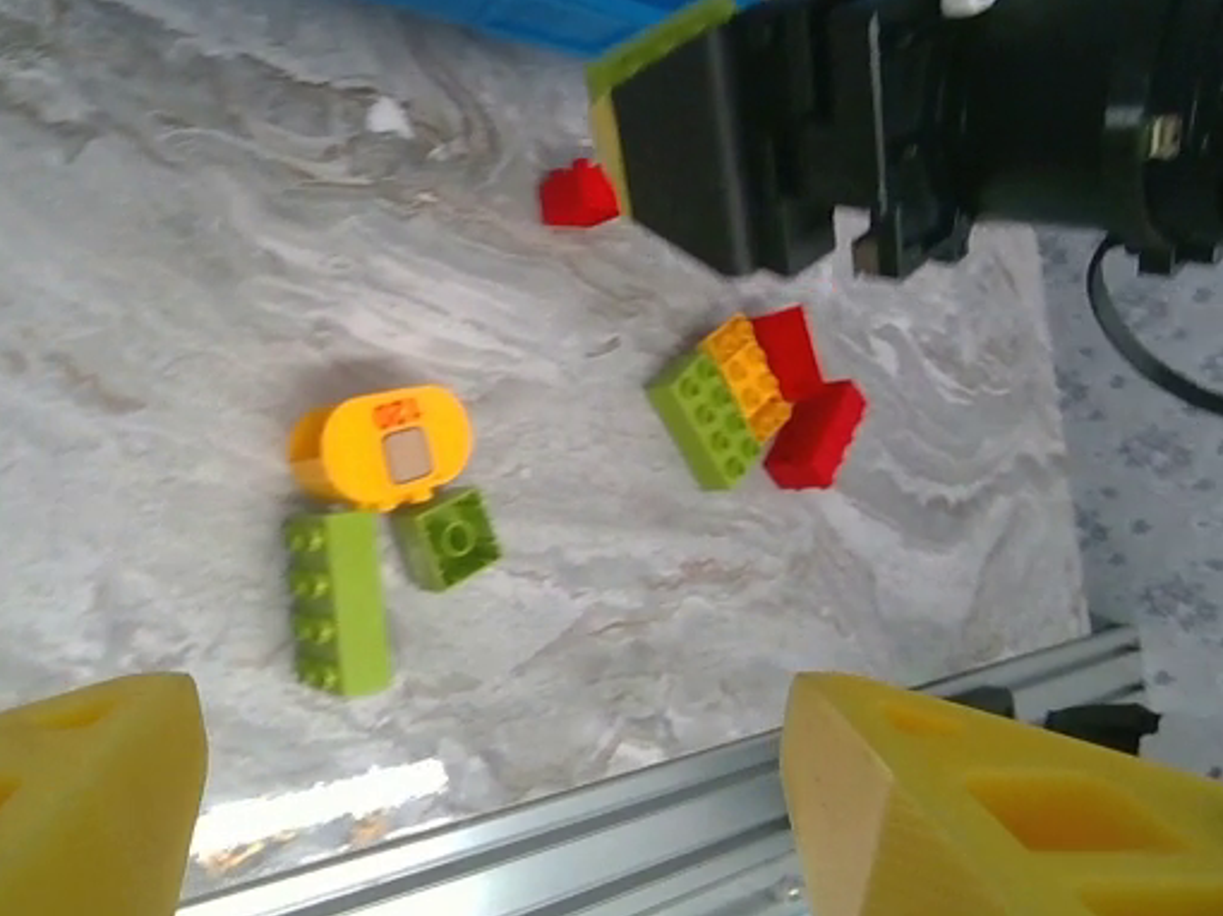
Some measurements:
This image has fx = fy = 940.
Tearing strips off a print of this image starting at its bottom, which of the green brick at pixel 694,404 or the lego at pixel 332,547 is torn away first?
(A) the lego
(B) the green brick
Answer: (A) the lego
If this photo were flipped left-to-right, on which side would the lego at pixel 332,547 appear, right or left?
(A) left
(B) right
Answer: (B) right
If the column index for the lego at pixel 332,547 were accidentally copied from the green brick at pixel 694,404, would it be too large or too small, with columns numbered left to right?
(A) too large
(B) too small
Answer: (A) too large
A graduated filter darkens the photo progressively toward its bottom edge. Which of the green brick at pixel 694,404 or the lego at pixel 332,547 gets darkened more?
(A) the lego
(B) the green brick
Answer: (A) the lego
